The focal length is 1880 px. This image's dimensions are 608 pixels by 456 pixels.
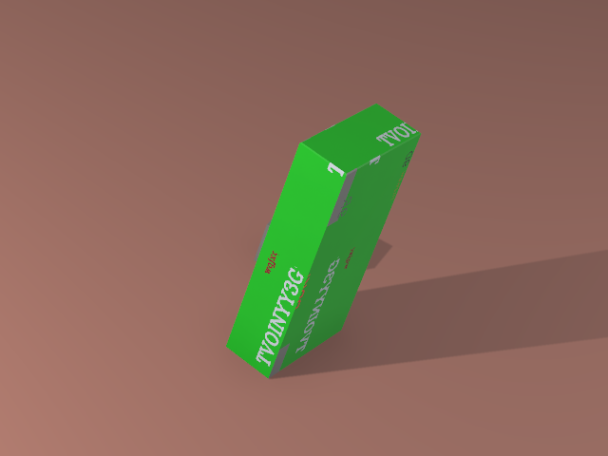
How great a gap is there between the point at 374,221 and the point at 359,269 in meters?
0.047

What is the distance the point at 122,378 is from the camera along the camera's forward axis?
1.257 meters

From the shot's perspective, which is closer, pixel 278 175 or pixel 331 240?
pixel 331 240

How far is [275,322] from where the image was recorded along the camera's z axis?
127.8 cm

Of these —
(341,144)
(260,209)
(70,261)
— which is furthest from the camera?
(260,209)

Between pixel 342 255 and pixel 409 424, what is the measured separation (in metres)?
0.131

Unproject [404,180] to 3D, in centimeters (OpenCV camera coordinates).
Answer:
(8.2, -3.9, 154.7)

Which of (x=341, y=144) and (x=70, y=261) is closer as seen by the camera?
(x=341, y=144)

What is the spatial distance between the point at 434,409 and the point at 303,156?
22.8 cm

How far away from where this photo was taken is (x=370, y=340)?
136.8cm

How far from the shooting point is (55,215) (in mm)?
1374

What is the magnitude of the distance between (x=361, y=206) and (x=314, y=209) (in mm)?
43

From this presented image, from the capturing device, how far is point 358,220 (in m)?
1.264

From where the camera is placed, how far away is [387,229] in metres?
1.485

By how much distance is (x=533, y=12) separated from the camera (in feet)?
6.075

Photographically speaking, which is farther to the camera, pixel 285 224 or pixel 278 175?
pixel 278 175

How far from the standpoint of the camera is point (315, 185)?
1216 millimetres

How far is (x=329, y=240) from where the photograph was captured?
4.070ft

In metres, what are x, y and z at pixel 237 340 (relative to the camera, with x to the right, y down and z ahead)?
(-0.046, 0.078, 1.305)

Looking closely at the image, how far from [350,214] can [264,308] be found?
0.093 metres

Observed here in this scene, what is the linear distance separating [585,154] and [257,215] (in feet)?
1.190

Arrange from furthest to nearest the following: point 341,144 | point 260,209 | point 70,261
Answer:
point 260,209, point 70,261, point 341,144

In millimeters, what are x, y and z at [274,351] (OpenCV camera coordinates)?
(-20, 84, 1288)
